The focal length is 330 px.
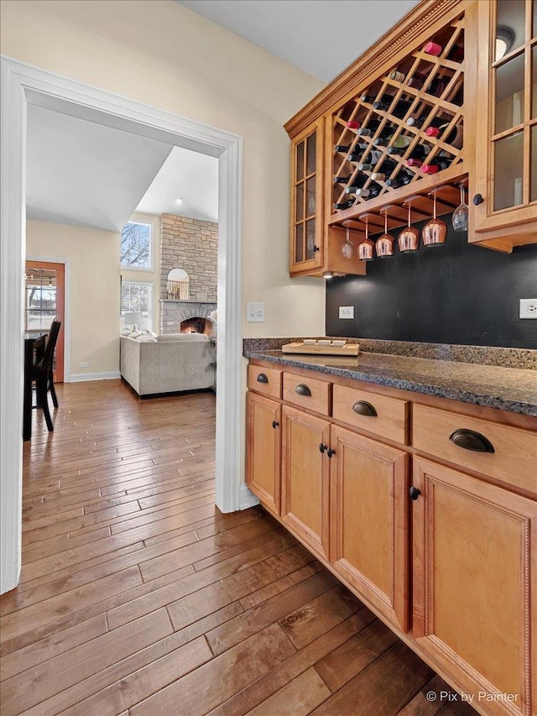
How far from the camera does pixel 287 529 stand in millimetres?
1688

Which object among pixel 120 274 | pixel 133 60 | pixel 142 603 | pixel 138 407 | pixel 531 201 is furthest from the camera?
pixel 120 274

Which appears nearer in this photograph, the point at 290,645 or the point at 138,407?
the point at 290,645

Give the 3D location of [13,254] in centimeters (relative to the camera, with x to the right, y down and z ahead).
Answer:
(-108, -44, 140)

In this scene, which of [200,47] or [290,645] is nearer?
[290,645]

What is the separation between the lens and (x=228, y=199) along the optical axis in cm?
191

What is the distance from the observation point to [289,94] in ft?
7.09

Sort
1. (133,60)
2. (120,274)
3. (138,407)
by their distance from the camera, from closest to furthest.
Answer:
(133,60) → (138,407) → (120,274)

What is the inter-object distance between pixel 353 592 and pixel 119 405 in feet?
13.2

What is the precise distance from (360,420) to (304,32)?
226 centimetres

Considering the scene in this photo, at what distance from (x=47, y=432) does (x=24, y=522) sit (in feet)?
5.59

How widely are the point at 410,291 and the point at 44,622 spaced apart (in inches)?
86.9

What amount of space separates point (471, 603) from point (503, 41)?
1.80m

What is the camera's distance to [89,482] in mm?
2352

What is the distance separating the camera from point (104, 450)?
2.92m

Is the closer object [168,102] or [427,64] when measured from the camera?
[427,64]

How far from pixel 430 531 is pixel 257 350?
1301mm

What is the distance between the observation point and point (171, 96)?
1736 millimetres

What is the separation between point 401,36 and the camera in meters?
1.44

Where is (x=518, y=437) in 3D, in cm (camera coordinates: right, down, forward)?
(59, 19, 79)

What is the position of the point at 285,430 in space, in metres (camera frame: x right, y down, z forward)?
(0.09, 0.36, 1.65)

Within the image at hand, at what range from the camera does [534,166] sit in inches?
43.0

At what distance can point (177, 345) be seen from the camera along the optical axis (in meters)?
4.95
